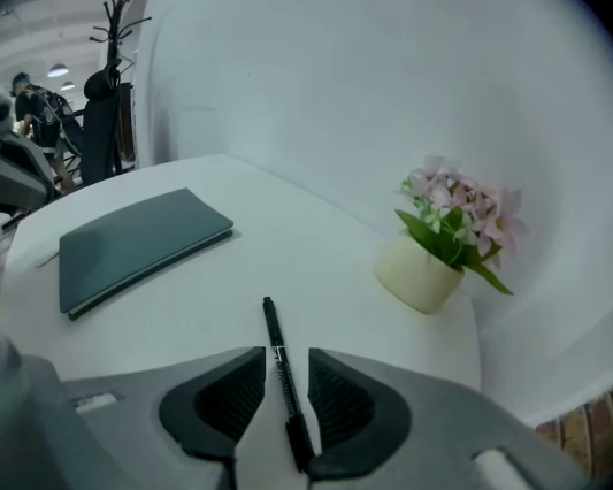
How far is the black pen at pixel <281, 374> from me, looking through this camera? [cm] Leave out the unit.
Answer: 11.6
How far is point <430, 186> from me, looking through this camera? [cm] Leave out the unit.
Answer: 21.0
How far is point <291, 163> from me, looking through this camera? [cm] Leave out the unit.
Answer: 43.4
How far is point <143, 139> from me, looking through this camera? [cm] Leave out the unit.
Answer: 97.8
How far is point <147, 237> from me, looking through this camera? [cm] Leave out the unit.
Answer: 16.6
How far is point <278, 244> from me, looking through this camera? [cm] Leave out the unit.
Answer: 24.7
